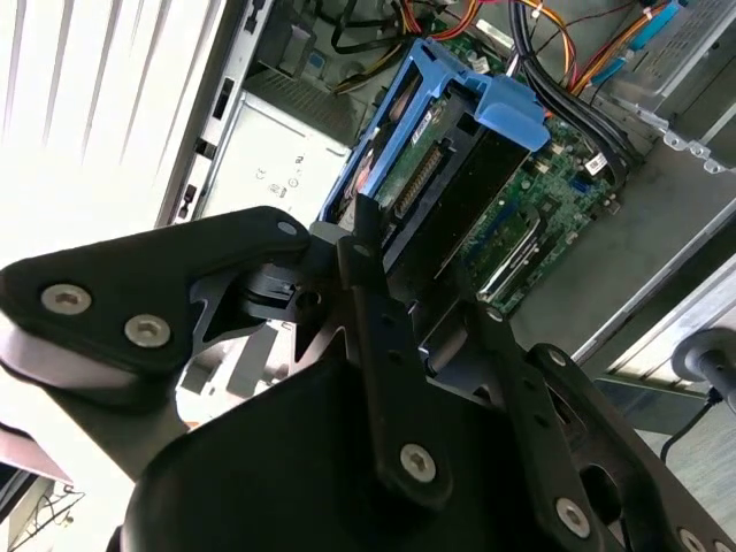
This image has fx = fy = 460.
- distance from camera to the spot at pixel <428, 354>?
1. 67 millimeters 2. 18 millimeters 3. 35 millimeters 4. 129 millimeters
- 4. 129 millimeters
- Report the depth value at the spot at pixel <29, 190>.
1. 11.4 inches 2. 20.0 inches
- 2. 20.0 inches
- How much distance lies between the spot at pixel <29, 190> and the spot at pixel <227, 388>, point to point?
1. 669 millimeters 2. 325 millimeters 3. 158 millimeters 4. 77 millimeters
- 2. 325 millimeters
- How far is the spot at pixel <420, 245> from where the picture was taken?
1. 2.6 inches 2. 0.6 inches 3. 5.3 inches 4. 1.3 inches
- 3. 5.3 inches
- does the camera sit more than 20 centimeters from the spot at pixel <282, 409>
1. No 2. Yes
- 1. No
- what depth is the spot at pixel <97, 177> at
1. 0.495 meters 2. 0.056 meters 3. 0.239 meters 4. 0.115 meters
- 1. 0.495 meters
